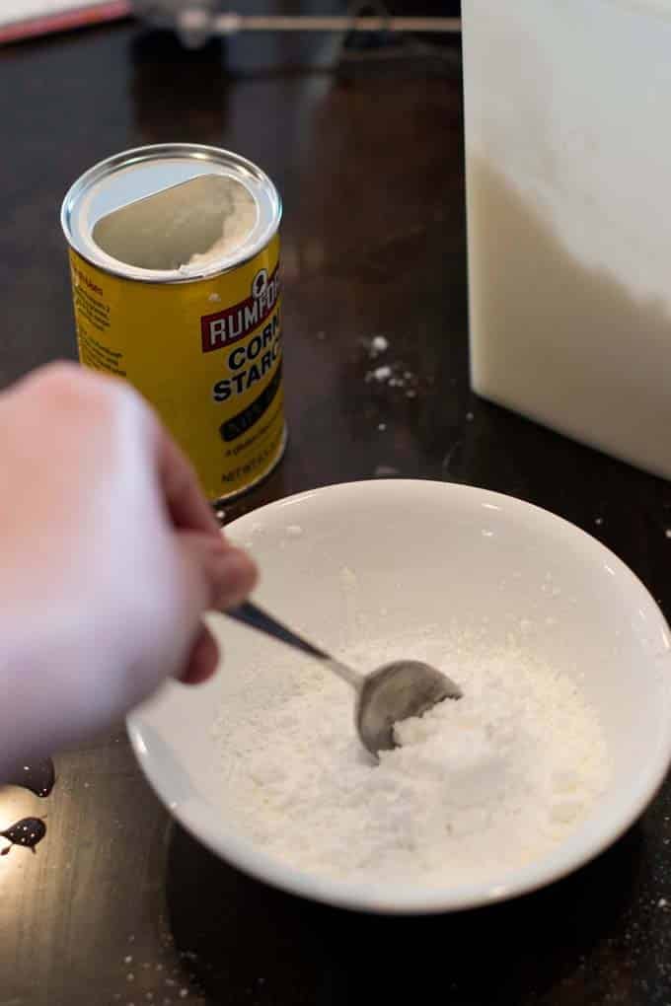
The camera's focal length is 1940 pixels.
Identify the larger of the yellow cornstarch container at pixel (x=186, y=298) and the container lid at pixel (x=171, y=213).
yellow cornstarch container
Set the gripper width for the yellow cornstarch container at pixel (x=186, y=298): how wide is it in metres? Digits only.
0.065
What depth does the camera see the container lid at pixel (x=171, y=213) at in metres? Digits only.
0.609
